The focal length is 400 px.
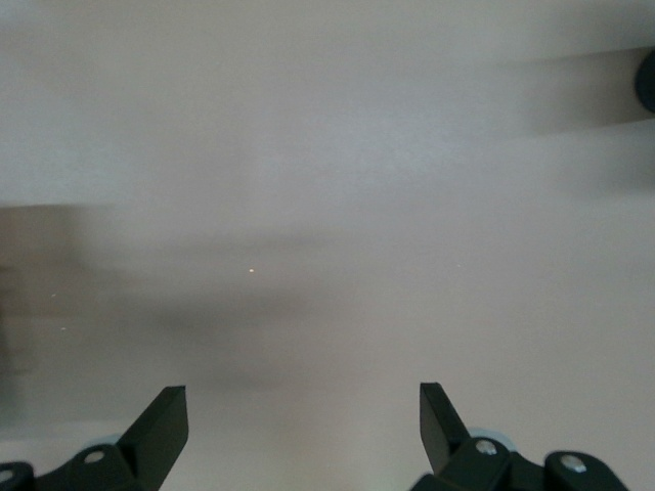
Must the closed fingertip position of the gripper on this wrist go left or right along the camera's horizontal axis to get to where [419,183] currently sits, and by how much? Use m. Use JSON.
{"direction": "right", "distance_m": 0.139}

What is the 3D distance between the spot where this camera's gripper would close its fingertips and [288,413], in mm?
513

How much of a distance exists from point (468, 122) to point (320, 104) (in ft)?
0.69

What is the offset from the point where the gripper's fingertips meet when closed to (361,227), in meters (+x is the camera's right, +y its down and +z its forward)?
(0.057, -0.088, 0.418)

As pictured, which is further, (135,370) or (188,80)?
(135,370)

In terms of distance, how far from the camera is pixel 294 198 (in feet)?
1.89

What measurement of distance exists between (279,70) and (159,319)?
1.355ft

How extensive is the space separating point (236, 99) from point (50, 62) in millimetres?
267

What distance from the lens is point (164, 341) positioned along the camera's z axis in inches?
24.22

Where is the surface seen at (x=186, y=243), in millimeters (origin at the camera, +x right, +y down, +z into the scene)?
(-214, -5, 591)

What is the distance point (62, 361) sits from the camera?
62.3cm

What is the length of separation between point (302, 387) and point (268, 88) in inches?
17.75

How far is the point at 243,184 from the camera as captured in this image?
576 millimetres

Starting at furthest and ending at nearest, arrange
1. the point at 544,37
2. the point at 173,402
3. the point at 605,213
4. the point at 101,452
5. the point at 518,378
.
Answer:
the point at 518,378 > the point at 605,213 > the point at 544,37 > the point at 173,402 > the point at 101,452

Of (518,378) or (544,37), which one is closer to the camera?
(544,37)

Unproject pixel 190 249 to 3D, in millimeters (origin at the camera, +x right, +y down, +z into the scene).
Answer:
(-208, 3, 592)

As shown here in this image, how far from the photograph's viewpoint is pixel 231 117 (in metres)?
0.56

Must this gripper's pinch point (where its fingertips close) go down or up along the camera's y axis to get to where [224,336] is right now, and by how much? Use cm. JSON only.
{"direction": "down", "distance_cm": 7.8}

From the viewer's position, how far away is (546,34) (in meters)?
0.54

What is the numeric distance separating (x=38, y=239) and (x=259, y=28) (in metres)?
0.45

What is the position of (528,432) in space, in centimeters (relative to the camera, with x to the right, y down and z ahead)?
(31.7, 29.6, 62.7)

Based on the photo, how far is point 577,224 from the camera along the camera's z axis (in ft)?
1.89

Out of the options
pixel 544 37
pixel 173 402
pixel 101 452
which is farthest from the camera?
pixel 544 37

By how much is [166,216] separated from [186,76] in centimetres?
20.2

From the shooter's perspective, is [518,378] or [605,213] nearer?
[605,213]

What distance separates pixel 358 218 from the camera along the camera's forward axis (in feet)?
1.90

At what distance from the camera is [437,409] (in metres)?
0.13
